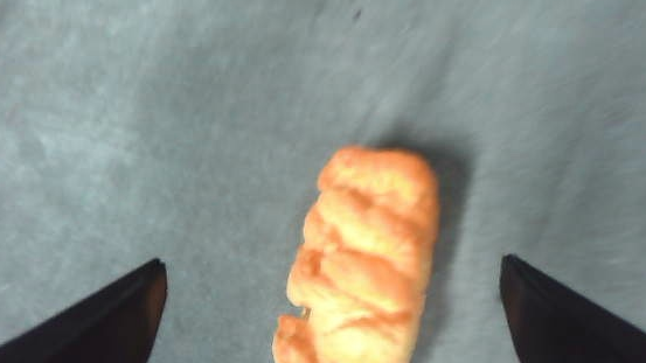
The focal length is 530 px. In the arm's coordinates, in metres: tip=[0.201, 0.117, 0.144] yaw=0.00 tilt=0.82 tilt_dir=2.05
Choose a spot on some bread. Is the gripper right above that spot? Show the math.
Bread: at (362, 272)
Spot straight below the gripper: (457, 302)
Gap right in the picture: about -0.026 m
Gap up in the picture: about 0.008 m
Picture right, in the arm's axes = (cos(yaw), sin(yaw)) = (cos(0.00), sin(0.00)) = (1.000, 0.000)
Picture up, in the arm's axes = (-sin(yaw), cos(yaw)) = (0.000, 1.000)
Move = gap right * picture right + gap up * picture up = -0.026 * (1.000, 0.000) + 0.008 * (0.000, 1.000) = (-0.026, 0.008) m
Target = tip + move = (0.201, 0.117) + (-0.026, 0.008) = (0.175, 0.125) m
Length of the move = sqrt((-0.026)^2 + 0.008^2) = 0.027 m
Lined up (within 0.02 m)? 0.027 >= 0.02, so no
